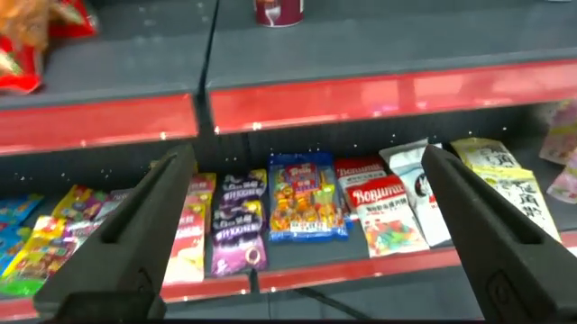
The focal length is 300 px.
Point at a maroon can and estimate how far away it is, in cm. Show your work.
Pixel: (287, 14)
Endpoints: (255, 13), (302, 13)
Size in pixels = 302 - 255 = 47 px
Physical size: about 6.2 cm
Distance = focal length * physical size / size in pixels = 300 * 6.2 / 47 = 39.6 cm
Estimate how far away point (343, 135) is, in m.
0.742
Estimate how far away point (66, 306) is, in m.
0.062
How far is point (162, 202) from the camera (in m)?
0.095
